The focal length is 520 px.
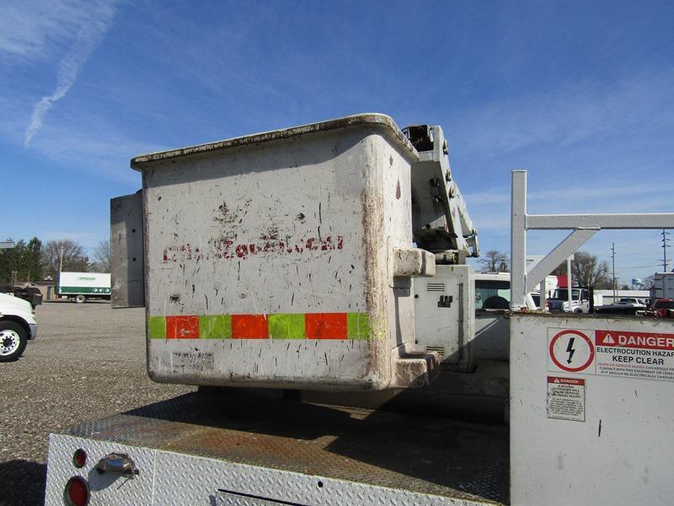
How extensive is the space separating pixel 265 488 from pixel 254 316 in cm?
70

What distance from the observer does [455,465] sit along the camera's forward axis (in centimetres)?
208

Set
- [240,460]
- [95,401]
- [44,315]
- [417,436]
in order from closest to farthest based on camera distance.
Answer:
1. [240,460]
2. [417,436]
3. [95,401]
4. [44,315]

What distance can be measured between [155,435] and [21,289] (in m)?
18.5

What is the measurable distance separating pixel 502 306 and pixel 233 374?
3.74 m

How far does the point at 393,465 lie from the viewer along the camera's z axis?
209 cm

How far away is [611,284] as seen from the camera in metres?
69.1

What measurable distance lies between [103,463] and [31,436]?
13.3ft

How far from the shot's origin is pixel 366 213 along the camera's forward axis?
2105mm

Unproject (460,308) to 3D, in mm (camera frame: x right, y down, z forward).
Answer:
(835, 373, 3516)

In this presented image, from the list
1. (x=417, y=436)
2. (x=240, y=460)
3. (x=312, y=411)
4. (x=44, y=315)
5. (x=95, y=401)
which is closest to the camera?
(x=240, y=460)

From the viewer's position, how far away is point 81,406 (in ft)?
22.8

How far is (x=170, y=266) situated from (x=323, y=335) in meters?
0.88

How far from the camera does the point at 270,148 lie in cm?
234

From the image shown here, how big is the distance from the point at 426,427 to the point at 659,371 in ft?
4.57

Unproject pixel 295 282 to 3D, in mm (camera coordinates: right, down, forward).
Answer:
(-179, 125, 2232)

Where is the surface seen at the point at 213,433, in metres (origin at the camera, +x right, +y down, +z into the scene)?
(-0.60, 0.88, 2.54)

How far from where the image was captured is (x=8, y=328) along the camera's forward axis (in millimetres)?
10656

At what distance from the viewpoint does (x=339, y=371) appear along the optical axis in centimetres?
215

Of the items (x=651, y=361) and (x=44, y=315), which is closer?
(x=651, y=361)

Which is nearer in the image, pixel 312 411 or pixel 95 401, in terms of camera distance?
pixel 312 411

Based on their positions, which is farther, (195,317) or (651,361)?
(195,317)

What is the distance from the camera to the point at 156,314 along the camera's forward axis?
8.45ft
